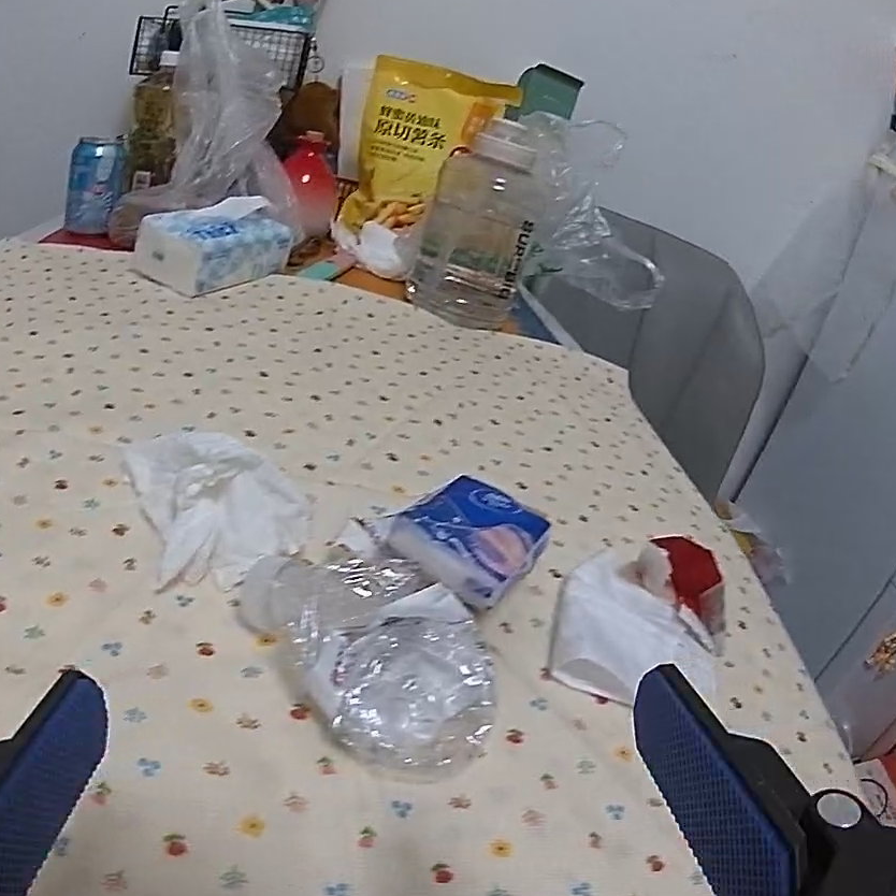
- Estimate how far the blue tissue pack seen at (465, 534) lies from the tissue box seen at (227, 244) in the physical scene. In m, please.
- Approx. 0.409 meters.
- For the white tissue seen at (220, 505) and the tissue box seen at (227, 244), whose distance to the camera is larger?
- The tissue box.
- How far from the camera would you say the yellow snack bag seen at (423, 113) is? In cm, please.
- Approx. 78.2 centimeters.
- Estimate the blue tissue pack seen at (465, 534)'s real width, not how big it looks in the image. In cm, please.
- Approx. 5.8 centimeters.
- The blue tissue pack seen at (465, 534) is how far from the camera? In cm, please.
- Approx. 28.0 centimeters.
